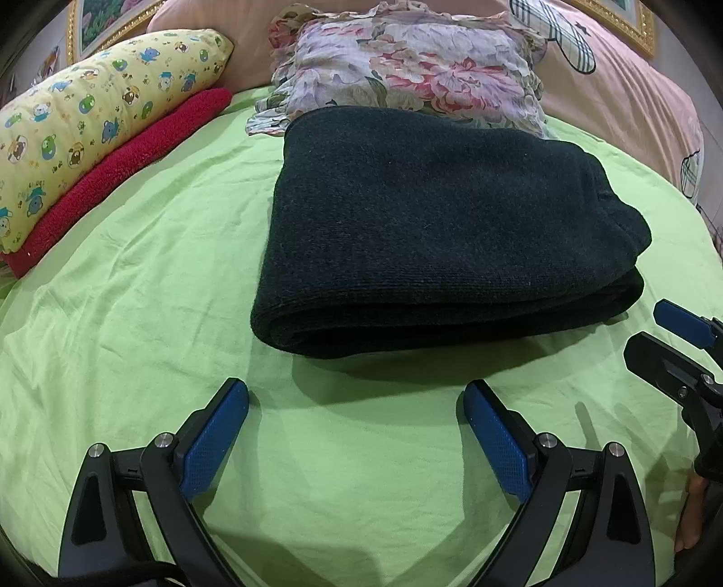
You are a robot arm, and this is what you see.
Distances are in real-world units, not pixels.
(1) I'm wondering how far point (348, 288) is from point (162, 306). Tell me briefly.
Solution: 0.122 m
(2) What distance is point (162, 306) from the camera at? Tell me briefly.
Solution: Somewhere near 0.135 m.
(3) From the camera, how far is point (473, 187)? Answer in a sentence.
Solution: I'd estimate 0.113 m.
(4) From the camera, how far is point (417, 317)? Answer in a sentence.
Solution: I'd estimate 0.095 m.
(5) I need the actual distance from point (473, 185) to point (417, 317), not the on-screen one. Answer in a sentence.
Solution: They're about 0.072 m apart.
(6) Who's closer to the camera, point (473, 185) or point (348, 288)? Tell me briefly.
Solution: Point (348, 288), it seems.
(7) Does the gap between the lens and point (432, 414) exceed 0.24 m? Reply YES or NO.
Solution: NO.
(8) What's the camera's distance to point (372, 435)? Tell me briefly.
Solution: About 0.101 m.
